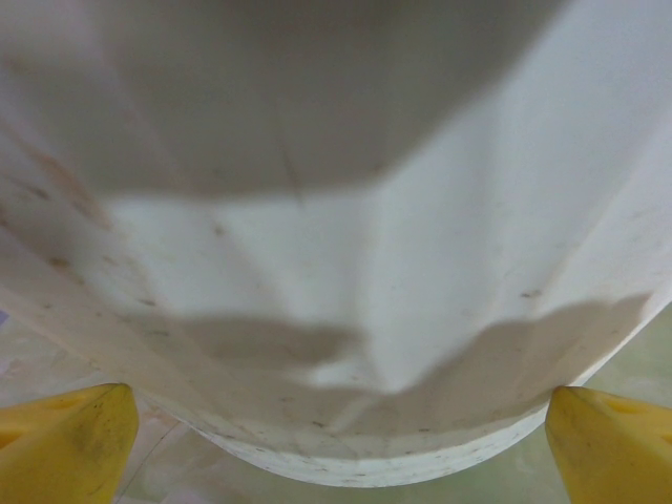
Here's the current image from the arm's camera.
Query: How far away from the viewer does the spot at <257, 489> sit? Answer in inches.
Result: 5.7 inches
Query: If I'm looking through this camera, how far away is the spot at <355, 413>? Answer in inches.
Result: 3.1 inches
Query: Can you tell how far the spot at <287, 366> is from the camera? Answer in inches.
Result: 2.7 inches
